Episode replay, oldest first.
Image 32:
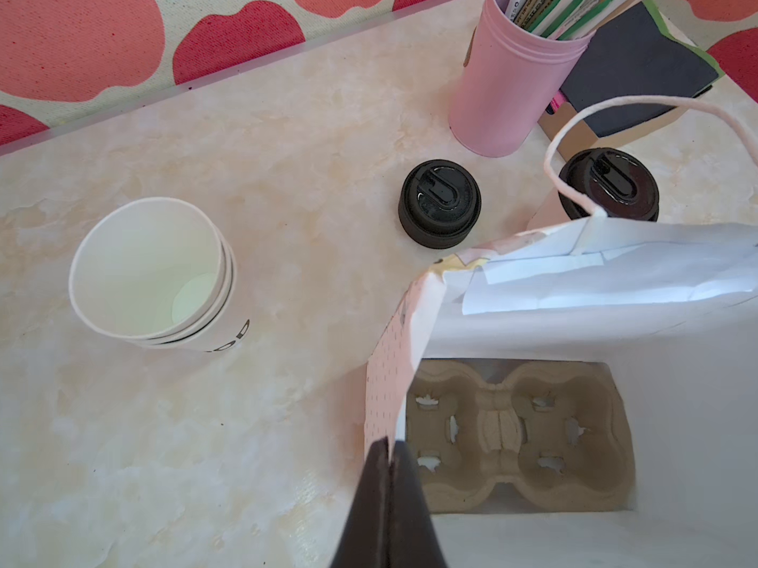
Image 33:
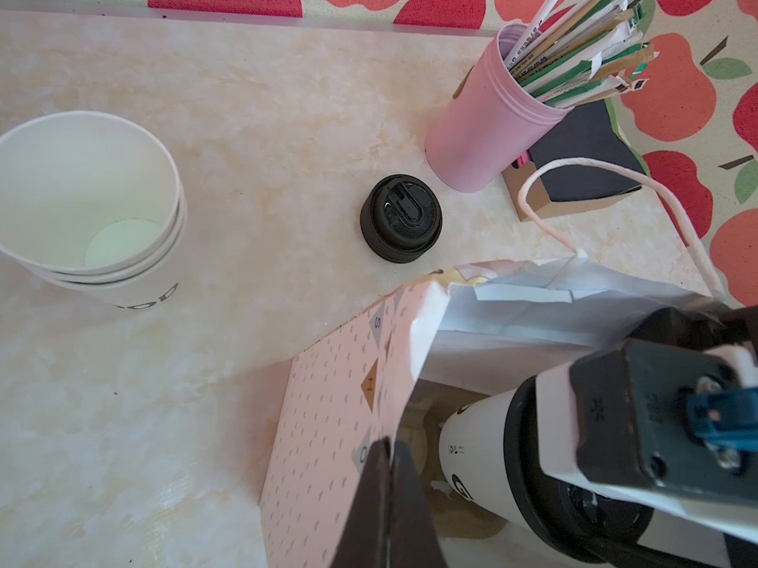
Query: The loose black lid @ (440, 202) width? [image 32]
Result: 0.088 meters, roughly.
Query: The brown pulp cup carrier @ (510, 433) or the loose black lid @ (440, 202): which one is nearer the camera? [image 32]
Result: The brown pulp cup carrier, I think.
